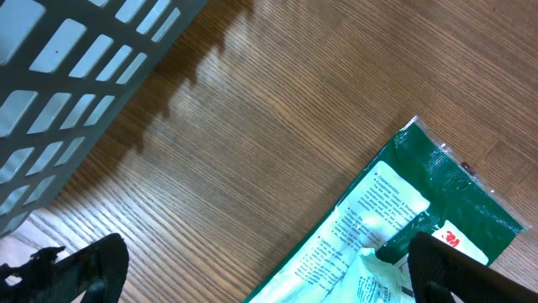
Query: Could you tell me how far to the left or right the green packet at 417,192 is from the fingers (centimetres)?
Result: right: 12.0
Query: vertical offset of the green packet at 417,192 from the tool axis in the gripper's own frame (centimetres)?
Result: down: 5.4
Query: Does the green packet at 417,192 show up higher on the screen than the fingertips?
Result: yes
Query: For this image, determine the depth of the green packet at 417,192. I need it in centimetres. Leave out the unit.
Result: 22.1
